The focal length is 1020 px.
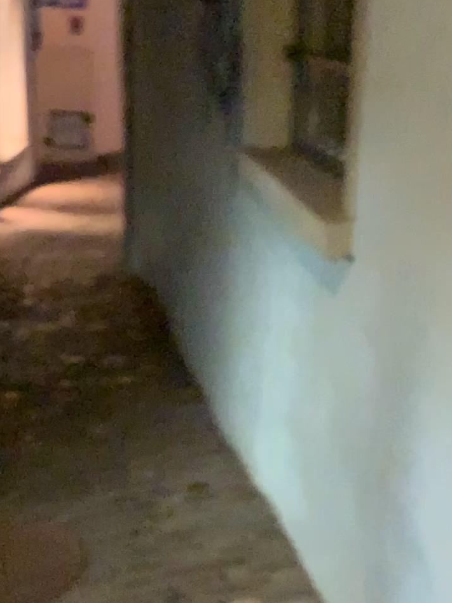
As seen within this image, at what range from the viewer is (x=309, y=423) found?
3044 mm

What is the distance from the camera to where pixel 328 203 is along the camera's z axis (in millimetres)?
2902

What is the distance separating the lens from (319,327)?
2.98m

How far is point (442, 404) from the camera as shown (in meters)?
1.92

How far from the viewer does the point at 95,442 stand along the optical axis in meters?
3.89

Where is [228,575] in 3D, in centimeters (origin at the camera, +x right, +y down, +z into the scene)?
(1, 77, 284)

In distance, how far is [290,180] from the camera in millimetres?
3086

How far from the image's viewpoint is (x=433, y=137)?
1.99m

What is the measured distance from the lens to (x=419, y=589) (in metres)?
2.03

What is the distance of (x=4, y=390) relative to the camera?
442cm

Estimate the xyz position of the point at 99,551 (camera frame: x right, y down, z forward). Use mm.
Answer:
(-367, 732, 3008)
